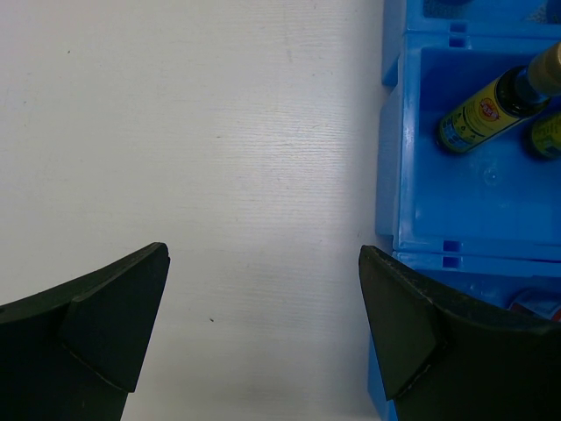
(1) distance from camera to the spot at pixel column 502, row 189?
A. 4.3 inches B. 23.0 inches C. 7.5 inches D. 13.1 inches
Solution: D.
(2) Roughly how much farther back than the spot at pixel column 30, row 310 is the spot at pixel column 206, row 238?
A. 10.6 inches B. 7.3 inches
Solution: A.
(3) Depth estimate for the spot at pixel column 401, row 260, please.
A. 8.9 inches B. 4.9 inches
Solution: A.
